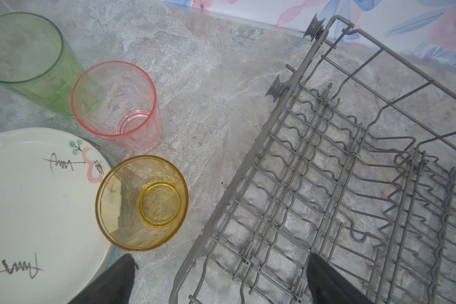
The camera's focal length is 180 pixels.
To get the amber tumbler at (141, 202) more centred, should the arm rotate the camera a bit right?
No.

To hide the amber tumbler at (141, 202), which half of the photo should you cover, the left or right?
Left.

